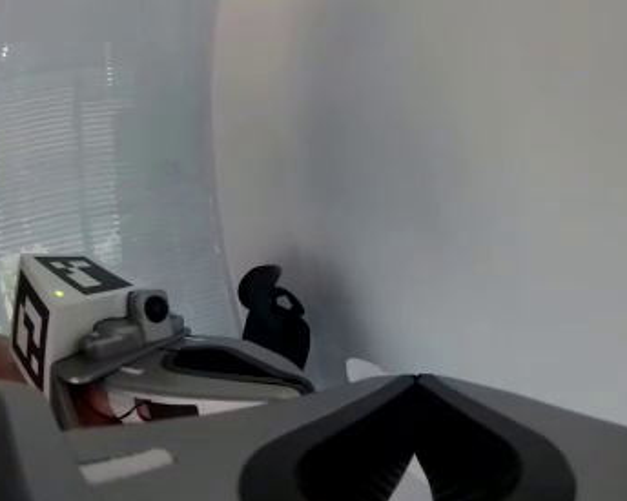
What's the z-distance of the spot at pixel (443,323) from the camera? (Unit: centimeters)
53.4 cm.
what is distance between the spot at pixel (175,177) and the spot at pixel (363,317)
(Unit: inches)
38.7 in.
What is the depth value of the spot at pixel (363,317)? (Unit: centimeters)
86.5 cm.
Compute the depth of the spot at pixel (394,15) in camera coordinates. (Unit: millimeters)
482 mm.
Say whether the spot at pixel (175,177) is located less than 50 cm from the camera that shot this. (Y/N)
N.
